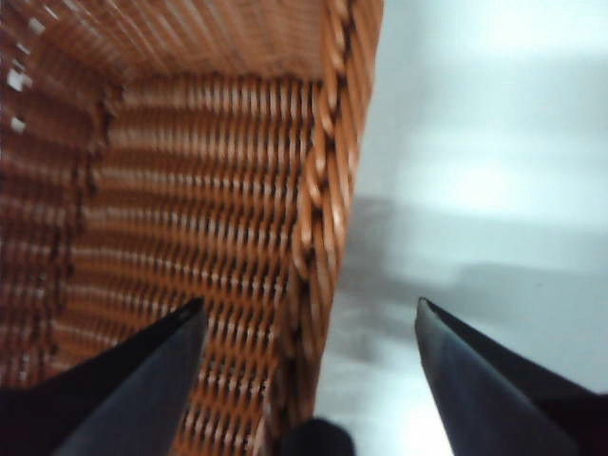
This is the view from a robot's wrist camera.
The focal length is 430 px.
Which one is more distant from the lens: the spot at pixel (80, 27) or the spot at pixel (356, 72)? The spot at pixel (80, 27)
